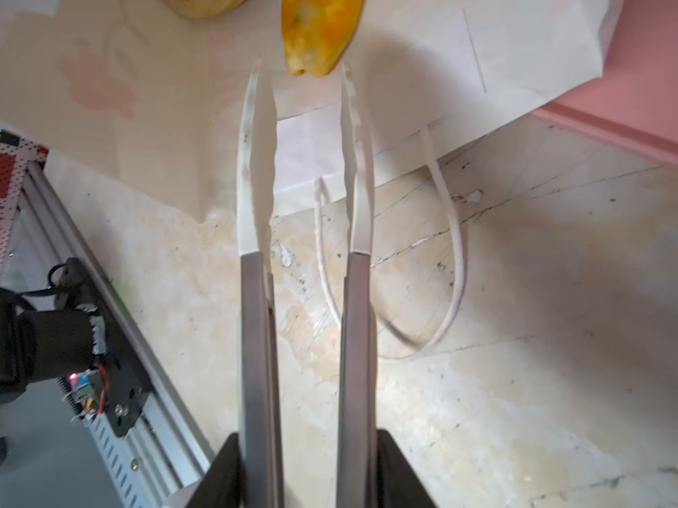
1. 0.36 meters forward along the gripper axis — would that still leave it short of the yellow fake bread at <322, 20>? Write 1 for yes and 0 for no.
0
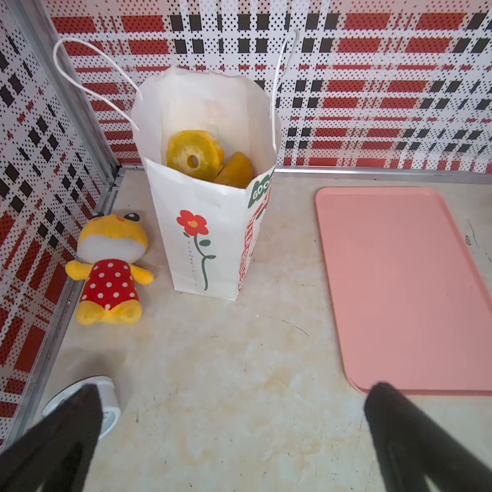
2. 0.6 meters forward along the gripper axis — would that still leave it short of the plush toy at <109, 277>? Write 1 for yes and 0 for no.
0
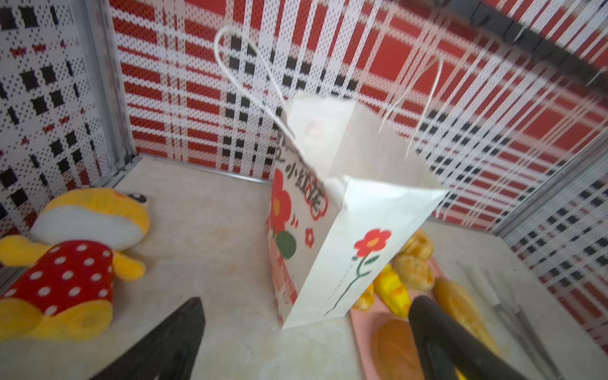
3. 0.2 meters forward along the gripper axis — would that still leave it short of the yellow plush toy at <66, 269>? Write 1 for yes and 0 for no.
0
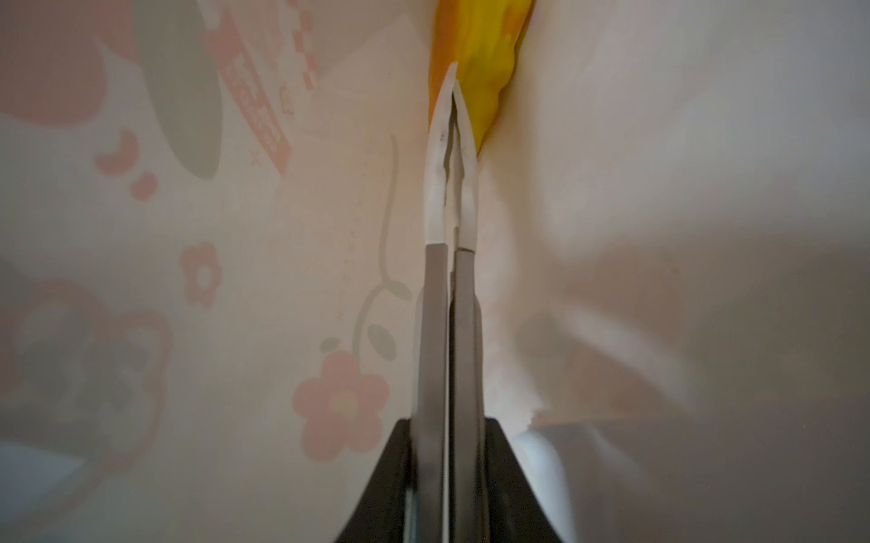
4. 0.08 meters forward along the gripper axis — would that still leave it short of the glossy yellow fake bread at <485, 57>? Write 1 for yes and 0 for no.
1
